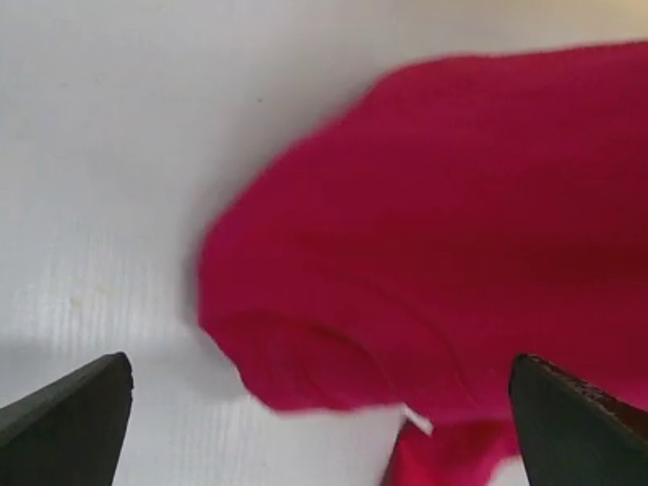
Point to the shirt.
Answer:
(565, 220)

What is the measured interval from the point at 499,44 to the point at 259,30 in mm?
141

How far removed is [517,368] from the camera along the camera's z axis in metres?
0.143

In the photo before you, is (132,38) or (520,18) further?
(520,18)

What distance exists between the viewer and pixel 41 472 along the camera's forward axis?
3.92 inches

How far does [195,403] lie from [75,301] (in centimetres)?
6.1

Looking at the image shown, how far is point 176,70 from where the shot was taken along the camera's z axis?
0.265 m

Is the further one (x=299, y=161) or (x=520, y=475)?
(x=520, y=475)

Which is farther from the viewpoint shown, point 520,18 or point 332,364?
point 520,18

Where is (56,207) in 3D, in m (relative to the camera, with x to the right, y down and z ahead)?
(-0.099, -0.013, 0.235)

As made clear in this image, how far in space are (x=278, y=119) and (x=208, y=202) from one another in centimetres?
5.0

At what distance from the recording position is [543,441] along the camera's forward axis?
12.4 centimetres

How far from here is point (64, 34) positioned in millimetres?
245

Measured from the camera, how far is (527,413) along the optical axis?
0.134m

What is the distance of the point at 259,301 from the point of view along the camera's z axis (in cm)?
24.6

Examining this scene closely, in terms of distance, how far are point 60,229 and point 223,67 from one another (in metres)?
0.096

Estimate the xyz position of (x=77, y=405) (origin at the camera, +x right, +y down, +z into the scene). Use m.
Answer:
(-0.046, 0.030, 0.116)

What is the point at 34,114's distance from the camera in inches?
9.30
